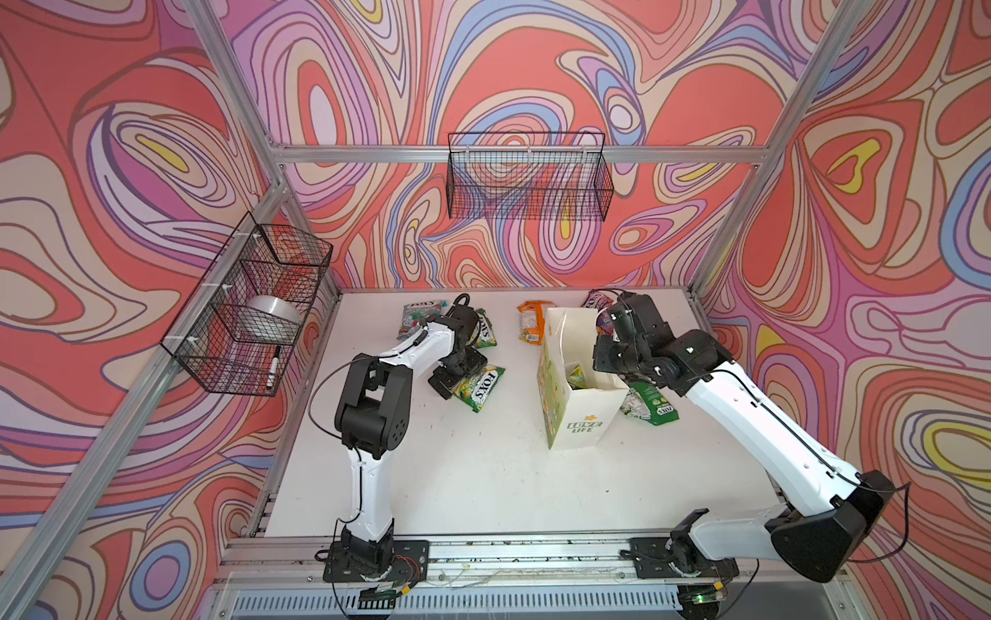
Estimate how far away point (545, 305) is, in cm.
115.0
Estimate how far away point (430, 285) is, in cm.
126.6
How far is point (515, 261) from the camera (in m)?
1.205
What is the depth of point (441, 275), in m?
1.237
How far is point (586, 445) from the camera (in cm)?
91.0
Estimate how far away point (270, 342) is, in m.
0.766
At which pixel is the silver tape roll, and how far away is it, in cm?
(270, 310), 75.4 cm
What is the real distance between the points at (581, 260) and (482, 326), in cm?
39.0
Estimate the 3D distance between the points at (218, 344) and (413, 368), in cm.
42.0
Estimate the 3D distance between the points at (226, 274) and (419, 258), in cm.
54.5
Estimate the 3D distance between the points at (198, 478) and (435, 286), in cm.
78.2
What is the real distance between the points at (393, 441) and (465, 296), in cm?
43.0
